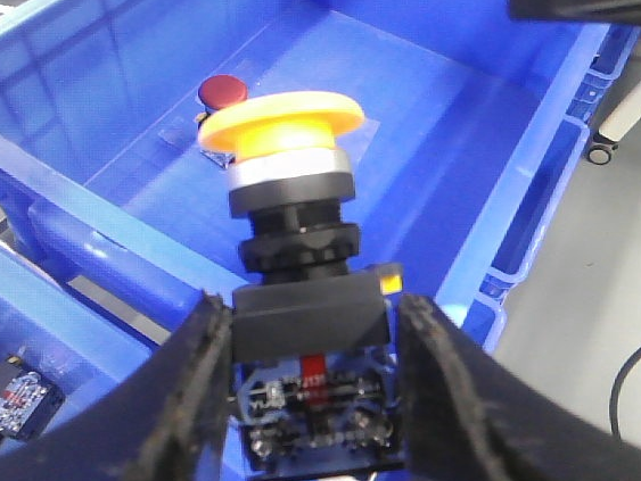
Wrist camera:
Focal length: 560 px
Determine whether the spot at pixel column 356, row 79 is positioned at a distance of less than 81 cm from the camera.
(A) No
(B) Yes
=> B
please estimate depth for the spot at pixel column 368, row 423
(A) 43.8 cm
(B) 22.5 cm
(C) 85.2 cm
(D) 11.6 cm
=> D
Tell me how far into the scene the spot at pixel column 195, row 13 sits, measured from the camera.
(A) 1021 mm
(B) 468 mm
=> B
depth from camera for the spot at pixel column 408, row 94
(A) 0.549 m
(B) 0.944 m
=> A
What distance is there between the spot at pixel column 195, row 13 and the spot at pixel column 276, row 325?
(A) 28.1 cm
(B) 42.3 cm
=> B
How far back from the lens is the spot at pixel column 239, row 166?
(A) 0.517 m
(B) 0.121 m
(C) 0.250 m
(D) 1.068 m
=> B
